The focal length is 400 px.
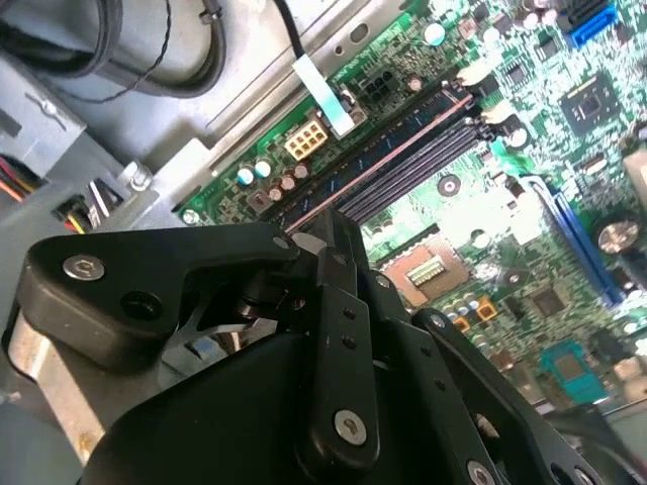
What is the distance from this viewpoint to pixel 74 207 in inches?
7.67

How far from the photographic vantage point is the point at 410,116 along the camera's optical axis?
0.177 m

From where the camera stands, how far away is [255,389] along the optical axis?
2.76 inches

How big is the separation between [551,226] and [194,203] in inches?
7.72

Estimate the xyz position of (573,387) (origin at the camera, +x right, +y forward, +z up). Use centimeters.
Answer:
(15.2, 24.0, -8.8)

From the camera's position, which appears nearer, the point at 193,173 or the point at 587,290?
the point at 193,173

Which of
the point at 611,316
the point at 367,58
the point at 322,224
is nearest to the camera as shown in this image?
the point at 322,224

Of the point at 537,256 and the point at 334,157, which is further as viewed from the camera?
the point at 537,256

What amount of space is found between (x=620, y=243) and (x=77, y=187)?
0.276m

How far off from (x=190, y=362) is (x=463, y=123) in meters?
0.241

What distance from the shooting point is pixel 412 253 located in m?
0.227

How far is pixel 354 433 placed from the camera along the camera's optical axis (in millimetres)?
62

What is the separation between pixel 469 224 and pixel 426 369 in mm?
152

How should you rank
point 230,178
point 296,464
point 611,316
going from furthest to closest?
point 611,316 → point 230,178 → point 296,464

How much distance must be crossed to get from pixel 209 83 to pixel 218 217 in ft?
0.227

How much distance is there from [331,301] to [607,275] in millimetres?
211

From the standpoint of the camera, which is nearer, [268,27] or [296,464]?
[296,464]

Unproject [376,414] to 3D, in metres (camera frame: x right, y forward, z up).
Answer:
(0.009, 0.067, -0.029)

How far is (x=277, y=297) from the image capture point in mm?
111

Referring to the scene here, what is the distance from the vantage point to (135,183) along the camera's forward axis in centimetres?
20.4

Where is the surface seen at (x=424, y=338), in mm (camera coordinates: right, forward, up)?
(24, 95, -23)

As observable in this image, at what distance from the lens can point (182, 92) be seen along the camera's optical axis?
0.193 m

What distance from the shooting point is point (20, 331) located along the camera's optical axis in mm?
68
